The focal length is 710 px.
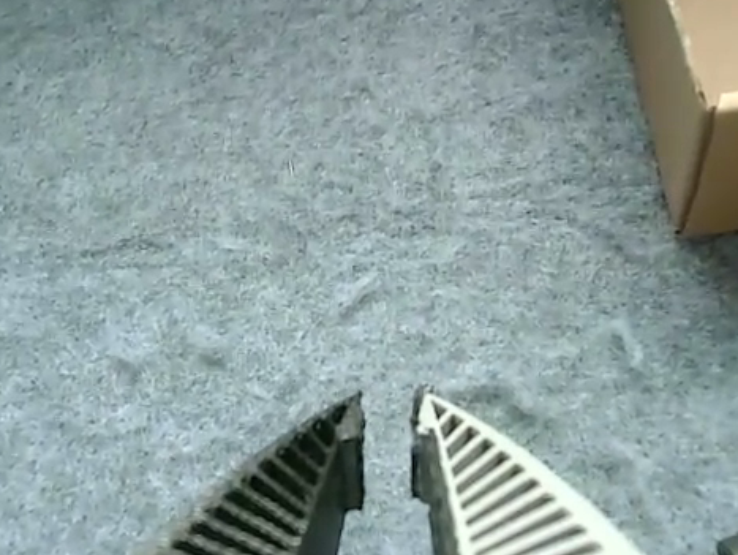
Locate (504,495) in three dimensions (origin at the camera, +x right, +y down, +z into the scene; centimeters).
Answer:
(1.9, 3.0, 9.7)

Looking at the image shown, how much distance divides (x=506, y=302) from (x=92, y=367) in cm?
12.2

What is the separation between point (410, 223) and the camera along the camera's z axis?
0.204 metres

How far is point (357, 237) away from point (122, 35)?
0.135m

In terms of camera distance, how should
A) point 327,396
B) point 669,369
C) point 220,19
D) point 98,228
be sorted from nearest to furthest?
point 669,369
point 327,396
point 98,228
point 220,19

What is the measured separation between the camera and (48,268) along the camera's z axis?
0.234 meters

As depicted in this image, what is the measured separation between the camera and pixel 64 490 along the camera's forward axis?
0.197 metres

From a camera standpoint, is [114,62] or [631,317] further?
[114,62]

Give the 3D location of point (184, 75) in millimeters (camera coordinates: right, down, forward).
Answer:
(-64, -70, 255)

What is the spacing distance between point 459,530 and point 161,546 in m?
0.038

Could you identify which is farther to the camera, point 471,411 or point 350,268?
point 350,268

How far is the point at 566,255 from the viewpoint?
18.7 cm

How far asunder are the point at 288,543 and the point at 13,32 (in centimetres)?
27.0

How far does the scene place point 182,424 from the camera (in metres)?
0.196

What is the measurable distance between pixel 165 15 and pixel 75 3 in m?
0.044

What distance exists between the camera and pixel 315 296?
7.96 inches

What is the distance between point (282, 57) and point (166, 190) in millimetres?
60

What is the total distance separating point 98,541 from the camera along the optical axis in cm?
18.8

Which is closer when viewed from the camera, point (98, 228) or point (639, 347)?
point (639, 347)

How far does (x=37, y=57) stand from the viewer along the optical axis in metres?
0.281

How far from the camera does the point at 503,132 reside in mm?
209

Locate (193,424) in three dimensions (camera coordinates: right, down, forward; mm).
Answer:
(-48, 40, 195)

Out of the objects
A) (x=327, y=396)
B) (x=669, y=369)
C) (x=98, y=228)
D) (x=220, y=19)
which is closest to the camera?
(x=669, y=369)
